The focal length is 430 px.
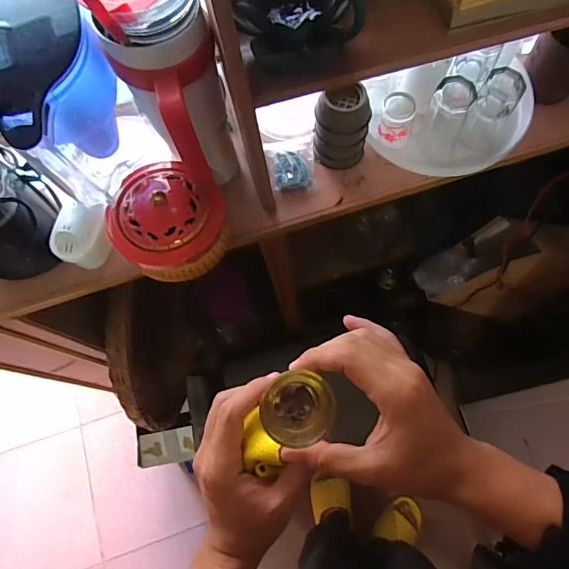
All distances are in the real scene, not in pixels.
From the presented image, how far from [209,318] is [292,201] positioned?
53.5cm

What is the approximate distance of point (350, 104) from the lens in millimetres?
544

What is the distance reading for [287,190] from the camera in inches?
24.35

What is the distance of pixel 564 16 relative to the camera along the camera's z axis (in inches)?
18.08

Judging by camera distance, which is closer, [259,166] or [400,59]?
[400,59]

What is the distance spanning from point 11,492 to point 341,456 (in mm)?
1482

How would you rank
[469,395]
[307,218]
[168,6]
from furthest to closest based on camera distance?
1. [469,395]
2. [307,218]
3. [168,6]

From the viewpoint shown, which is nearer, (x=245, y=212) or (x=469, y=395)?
(x=245, y=212)

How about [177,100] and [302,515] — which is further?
[302,515]

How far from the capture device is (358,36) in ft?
1.358

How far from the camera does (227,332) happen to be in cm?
109.7

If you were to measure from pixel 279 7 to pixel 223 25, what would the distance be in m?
0.104

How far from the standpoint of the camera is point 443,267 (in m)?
0.928

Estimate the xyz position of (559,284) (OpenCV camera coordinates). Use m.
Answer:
(0.724, -0.001, 1.066)

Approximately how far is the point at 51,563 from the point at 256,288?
1.023 metres

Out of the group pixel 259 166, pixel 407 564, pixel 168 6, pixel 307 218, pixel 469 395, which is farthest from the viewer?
pixel 469 395

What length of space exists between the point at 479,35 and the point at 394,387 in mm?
394

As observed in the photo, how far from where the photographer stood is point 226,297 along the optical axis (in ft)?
3.483

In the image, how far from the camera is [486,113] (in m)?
0.572

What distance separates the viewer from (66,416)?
1.454 meters

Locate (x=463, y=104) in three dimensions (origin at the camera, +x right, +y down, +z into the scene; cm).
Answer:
(23.8, -23.8, 55.2)

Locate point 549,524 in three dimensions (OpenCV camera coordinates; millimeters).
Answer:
(174, 156, 264)

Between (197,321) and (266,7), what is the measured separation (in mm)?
765
